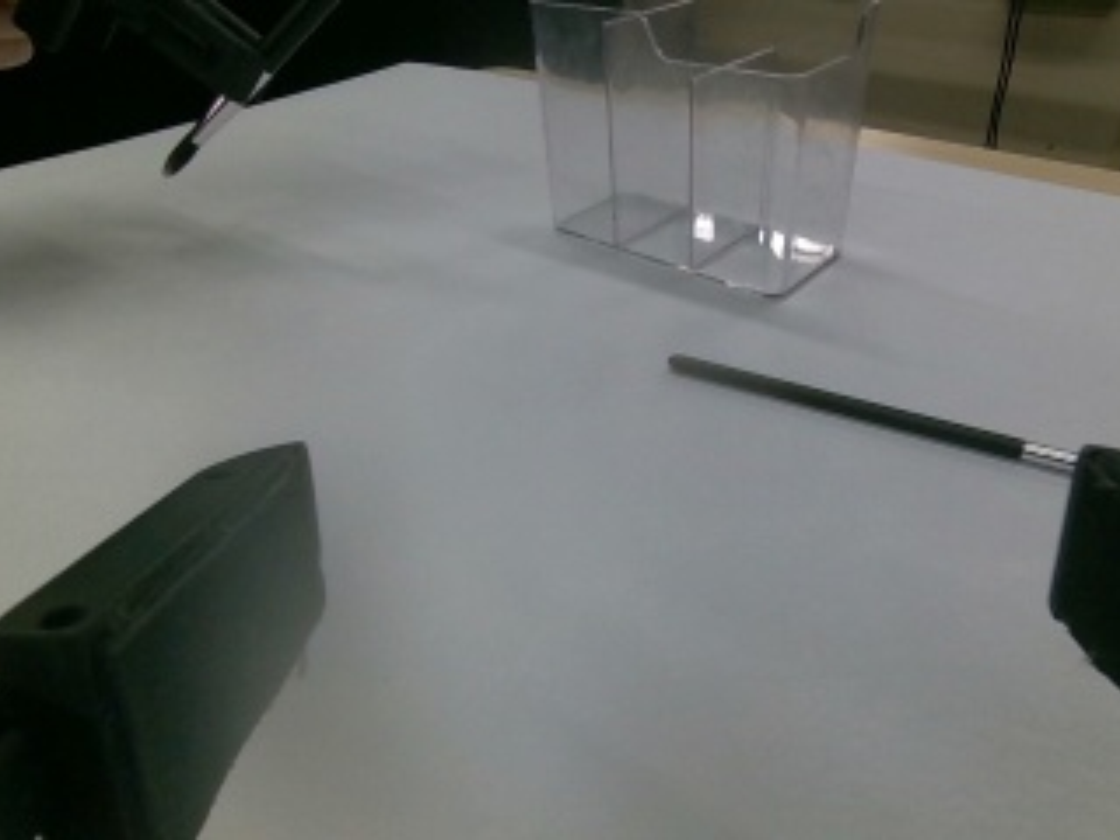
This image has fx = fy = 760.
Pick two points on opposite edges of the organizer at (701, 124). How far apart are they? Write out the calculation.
Actual span ≈ 13.2 cm
Edges: (548, 144), (856, 151)
Apparent span = √((856 − 548)² + (151 − 144)²) = 308 px
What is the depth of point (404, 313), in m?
0.31
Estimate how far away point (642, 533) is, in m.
0.21
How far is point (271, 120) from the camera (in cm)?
54.7
